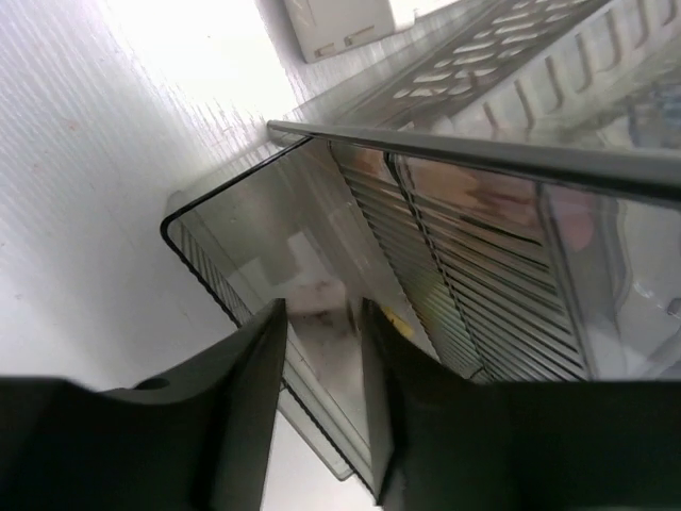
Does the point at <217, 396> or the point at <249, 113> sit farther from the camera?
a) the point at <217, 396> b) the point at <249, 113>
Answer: b
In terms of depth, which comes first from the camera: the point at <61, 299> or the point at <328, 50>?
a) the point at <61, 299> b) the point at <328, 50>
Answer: b
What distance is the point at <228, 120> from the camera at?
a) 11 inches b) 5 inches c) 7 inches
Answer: c
